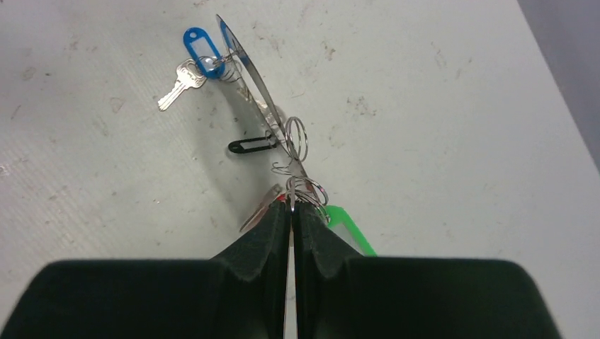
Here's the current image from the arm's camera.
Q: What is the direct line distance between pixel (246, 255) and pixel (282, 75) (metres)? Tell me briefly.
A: Best guess: 0.249m.
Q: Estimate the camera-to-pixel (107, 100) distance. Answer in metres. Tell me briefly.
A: 0.239m or so.
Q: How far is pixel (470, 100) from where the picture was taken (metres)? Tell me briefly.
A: That's 0.405m.
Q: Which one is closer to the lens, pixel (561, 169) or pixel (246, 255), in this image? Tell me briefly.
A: Pixel (246, 255) is nearer.
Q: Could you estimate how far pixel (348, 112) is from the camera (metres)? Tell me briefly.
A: It's 0.327m away.
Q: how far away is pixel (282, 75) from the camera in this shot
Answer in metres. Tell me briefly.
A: Around 0.301m.
